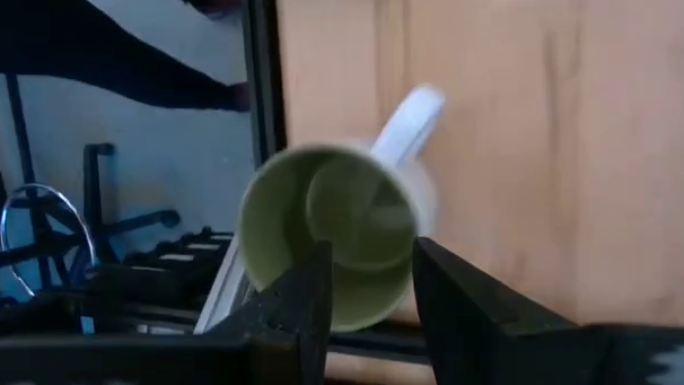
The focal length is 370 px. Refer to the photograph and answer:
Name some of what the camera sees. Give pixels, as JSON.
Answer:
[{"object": "mug", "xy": [332, 235]}]

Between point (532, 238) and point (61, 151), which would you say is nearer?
point (532, 238)

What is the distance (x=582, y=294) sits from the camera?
22.2cm

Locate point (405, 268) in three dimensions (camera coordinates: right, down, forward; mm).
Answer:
(41, 48, 233)

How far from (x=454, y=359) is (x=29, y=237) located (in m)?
1.90

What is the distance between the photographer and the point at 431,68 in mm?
232

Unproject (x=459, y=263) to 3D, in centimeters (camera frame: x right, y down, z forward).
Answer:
(2.8, 1.7, 8.5)

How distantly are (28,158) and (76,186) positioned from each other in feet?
0.99

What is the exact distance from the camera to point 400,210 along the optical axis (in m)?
0.24

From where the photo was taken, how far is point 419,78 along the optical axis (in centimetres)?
23.5

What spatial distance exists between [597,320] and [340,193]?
0.18 metres

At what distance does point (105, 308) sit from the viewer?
319mm

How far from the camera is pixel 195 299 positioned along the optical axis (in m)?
0.31

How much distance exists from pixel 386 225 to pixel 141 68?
0.86m

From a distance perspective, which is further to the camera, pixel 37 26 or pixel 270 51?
pixel 37 26

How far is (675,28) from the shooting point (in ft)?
0.63

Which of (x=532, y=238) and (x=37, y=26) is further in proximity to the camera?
(x=37, y=26)

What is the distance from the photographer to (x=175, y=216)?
135.2 centimetres
